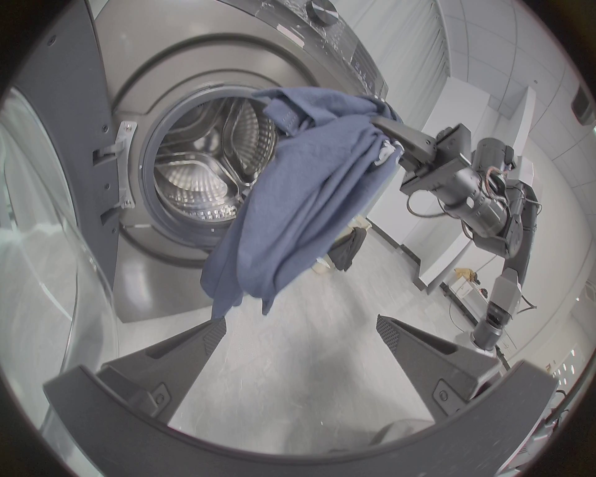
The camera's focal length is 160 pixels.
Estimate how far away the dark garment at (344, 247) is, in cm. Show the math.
Real span ≈ 21.7 cm
Edge pixels: (335, 266), (355, 228)
Span in pixels = sqrt((355 - 335)^2 + (266 - 228)^2) = 43 px
Depth = focal length * real span / span in pixels = 160 * 21.7 / 43 = 80.7 cm
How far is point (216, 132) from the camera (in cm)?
40.5
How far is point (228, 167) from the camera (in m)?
0.514
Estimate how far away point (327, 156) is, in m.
0.129
